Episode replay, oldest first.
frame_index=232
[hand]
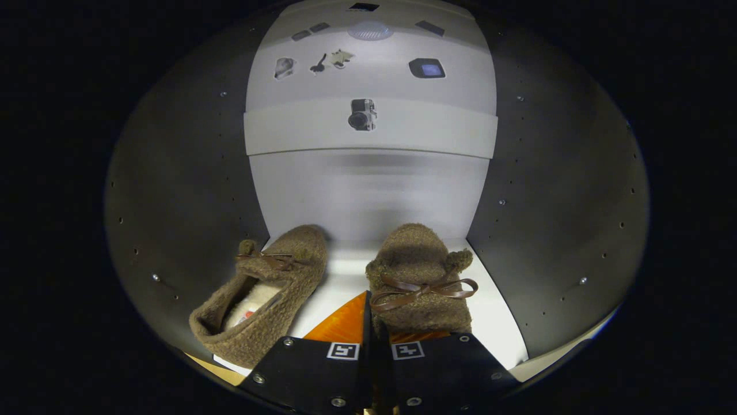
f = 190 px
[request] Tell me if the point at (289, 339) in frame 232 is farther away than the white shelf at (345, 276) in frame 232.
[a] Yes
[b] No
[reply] [b] No
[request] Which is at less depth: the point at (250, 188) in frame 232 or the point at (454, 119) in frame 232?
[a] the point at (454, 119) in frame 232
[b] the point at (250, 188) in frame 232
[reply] [a] the point at (454, 119) in frame 232
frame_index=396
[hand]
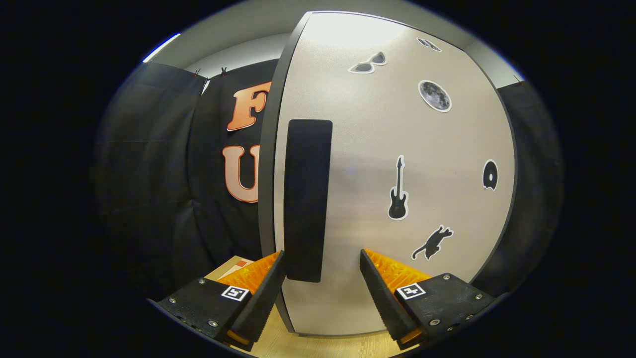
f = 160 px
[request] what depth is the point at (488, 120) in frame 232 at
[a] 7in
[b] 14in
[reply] [a] 7in
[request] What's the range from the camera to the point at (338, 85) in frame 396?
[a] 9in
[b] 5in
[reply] [b] 5in
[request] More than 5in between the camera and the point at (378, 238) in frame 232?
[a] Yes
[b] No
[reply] [a] Yes
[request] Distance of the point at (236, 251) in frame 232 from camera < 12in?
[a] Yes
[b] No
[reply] [a] Yes
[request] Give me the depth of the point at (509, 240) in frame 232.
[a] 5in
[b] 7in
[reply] [b] 7in
